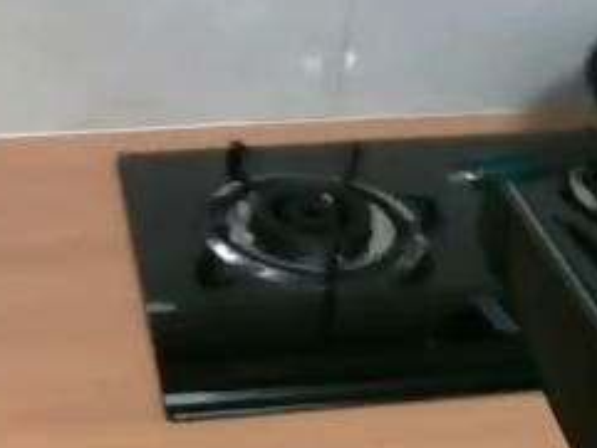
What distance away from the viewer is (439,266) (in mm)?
755

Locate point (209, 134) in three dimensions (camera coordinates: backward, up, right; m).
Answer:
(-0.960, 0.105, -0.107)

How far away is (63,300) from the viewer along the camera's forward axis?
0.65 meters

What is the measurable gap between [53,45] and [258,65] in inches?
9.57

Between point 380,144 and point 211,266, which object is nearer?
point 211,266

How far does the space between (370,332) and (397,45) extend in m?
0.46

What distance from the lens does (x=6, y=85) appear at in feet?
2.90

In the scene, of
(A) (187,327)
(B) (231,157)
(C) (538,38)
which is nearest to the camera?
(A) (187,327)

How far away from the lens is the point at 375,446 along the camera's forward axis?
566 millimetres

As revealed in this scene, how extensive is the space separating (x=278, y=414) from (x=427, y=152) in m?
0.46

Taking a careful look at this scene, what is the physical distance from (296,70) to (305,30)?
0.163 ft

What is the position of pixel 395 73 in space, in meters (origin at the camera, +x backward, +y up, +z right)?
(-1.034, 0.184, 0.111)

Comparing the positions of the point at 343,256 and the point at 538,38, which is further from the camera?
the point at 538,38

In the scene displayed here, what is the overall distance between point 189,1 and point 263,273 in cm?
35.8

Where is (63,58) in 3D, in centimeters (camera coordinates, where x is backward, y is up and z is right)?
(-89.0, 18.9, -26.6)

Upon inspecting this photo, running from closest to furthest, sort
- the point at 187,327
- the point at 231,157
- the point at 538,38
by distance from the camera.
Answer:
1. the point at 187,327
2. the point at 231,157
3. the point at 538,38

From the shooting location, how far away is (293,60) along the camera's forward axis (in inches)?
38.59

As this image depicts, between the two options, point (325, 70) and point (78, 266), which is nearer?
point (78, 266)

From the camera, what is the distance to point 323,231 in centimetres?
75.2

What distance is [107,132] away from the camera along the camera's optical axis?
94.3cm

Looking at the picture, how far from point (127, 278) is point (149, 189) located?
15.4 cm

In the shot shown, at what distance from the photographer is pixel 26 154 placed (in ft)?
2.86

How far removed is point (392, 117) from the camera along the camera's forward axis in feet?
3.50
